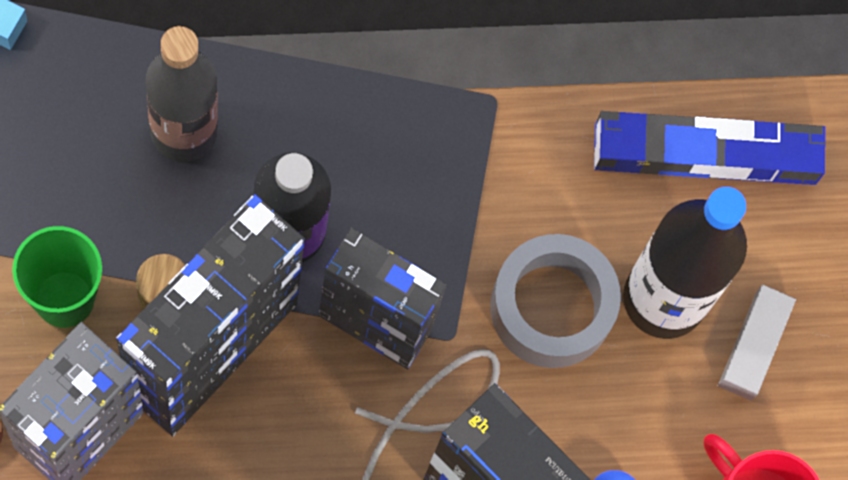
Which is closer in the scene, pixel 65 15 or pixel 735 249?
pixel 735 249

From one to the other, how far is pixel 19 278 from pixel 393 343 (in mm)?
321

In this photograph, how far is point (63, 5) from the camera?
9.967 feet

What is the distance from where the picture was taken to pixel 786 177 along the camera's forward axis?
236.6 centimetres

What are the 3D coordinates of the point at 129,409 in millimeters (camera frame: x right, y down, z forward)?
(-247, 142, 2216)

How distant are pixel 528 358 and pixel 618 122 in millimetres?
227

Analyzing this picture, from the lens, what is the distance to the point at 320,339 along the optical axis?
2.315 m

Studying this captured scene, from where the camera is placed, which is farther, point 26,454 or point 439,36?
point 439,36

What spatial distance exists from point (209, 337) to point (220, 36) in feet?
3.769

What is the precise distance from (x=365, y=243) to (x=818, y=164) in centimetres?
44.6

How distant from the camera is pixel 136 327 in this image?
6.800ft

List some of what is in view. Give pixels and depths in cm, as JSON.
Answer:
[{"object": "mug", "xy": [756, 463], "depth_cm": 227.9}]

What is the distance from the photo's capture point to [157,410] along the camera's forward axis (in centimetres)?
221.9

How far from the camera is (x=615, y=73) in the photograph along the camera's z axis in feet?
10.502

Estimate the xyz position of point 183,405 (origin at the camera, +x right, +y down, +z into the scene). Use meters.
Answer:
(-0.201, 0.138, 2.206)

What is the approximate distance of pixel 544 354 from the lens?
2277 mm

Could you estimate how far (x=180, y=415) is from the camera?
7.318 feet

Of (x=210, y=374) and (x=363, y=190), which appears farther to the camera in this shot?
(x=363, y=190)
